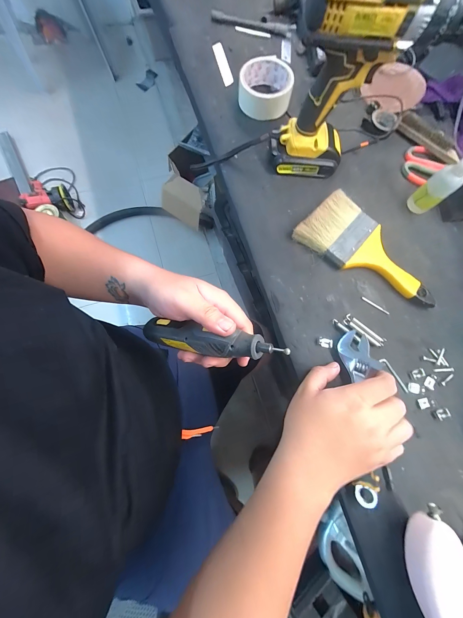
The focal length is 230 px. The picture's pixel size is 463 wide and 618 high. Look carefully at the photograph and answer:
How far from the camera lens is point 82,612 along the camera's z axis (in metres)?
0.166

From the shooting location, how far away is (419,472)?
0.299m

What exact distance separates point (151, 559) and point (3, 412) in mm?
380

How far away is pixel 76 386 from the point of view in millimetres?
217

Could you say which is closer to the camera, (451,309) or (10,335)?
(10,335)

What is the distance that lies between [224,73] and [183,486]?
2.705 feet

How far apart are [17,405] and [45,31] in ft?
7.554

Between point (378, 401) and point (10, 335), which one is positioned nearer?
point (10, 335)

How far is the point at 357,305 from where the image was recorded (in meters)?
0.347

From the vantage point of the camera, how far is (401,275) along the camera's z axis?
34.7 centimetres

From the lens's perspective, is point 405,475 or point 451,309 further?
point 451,309

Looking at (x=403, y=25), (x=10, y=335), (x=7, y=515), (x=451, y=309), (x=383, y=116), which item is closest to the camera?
(x=7, y=515)

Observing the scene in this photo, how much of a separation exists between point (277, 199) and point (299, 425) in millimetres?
336

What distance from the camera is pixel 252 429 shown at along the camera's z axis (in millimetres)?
960

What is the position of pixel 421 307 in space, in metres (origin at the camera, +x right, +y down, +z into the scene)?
(0.286, -0.003, 0.349)

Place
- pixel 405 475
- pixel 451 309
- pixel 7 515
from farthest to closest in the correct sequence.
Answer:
pixel 451 309, pixel 405 475, pixel 7 515

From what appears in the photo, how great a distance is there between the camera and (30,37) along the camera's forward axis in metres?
1.366

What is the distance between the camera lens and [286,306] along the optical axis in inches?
13.47

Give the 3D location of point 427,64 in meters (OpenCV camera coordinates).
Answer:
(0.388, -0.486, 0.461)

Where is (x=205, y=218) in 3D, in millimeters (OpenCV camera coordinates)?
(-129, -452, 1163)

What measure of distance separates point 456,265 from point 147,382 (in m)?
0.520

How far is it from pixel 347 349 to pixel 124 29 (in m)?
2.323

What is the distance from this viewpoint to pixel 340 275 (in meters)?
0.356
